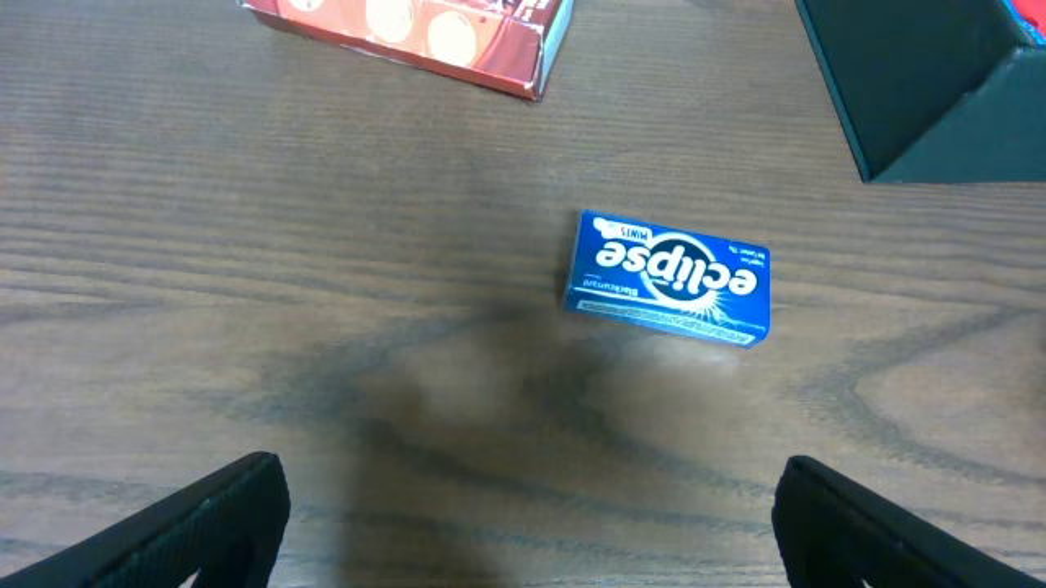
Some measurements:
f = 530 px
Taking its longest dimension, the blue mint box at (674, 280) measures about 7 cm.
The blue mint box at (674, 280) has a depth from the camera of 20 cm.
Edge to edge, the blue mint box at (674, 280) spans 4 cm.
